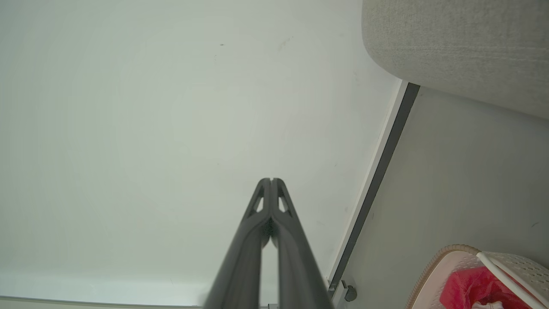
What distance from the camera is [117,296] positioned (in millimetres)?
1051

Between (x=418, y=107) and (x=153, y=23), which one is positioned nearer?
(x=153, y=23)

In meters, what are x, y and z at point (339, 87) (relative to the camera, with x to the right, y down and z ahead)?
(0.196, -0.248, 0.614)

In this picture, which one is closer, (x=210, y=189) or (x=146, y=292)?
(x=210, y=189)

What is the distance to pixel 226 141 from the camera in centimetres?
67.8

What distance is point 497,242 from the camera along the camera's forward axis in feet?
1.306

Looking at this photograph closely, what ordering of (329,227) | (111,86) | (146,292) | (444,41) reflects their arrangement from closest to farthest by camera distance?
(444,41) → (111,86) → (329,227) → (146,292)

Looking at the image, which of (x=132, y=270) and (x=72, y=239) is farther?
(x=132, y=270)

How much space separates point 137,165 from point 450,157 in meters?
0.929

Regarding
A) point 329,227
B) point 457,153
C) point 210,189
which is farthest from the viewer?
point 329,227

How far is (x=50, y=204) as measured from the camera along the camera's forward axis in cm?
74.6

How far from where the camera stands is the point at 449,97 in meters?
0.523

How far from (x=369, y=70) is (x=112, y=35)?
69.6 centimetres

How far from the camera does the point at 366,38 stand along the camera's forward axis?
0.340 metres

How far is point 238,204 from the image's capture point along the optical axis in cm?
80.5

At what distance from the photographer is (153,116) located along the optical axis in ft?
2.048

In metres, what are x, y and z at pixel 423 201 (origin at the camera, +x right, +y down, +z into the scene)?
(0.440, 0.088, 0.595)

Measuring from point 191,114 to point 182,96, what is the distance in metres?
0.055

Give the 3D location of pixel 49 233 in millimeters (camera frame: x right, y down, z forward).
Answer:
(-922, 258, 813)

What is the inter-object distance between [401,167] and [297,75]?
0.459m

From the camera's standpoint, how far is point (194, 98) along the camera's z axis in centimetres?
60.6

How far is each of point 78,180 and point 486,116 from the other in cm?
119.2

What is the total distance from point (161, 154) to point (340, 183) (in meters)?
0.635
